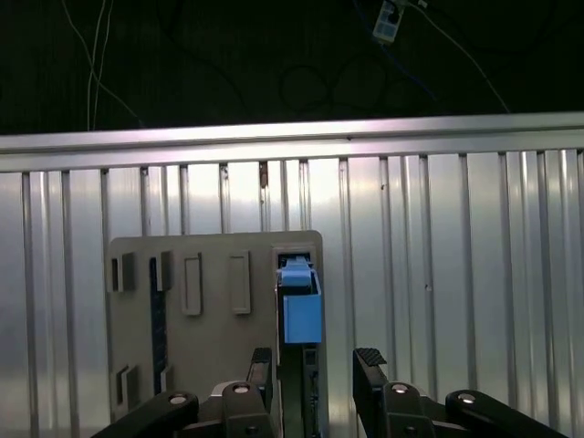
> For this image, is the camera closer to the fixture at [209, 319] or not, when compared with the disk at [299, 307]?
No
